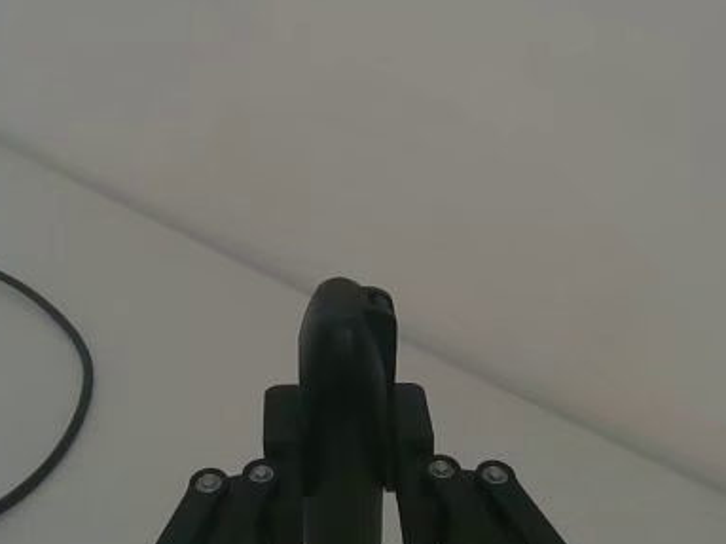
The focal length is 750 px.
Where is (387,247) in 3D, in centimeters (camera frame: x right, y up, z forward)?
(1.4, 1.4, 43.5)

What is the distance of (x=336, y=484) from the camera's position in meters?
0.153

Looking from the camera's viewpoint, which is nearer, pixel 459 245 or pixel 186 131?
pixel 459 245

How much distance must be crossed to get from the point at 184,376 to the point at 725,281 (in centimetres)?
26.3

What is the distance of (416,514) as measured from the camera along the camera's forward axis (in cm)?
14.7

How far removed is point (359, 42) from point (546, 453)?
0.762 feet

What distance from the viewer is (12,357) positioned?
1.216 ft

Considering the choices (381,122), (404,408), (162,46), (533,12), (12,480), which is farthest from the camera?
(162,46)

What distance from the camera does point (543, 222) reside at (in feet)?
1.247

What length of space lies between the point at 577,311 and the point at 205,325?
7.96 inches

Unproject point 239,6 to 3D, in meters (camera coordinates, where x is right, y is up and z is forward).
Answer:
(-0.070, 0.150, 0.416)

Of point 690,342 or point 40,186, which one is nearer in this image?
point 690,342

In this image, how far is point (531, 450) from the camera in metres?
0.389

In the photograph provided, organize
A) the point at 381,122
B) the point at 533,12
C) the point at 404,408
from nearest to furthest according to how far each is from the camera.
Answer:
the point at 404,408
the point at 533,12
the point at 381,122

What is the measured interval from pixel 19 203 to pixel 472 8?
1.107ft

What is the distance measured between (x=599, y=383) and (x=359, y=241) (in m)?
0.154

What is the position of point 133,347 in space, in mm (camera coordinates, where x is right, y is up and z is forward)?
(-123, -41, 396)

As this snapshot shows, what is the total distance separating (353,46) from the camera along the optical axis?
0.390 m

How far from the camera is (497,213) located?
1.282ft

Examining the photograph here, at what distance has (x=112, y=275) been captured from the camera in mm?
451

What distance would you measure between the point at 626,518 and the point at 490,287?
131 millimetres

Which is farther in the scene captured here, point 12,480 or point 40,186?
point 40,186

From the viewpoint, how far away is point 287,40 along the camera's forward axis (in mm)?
410
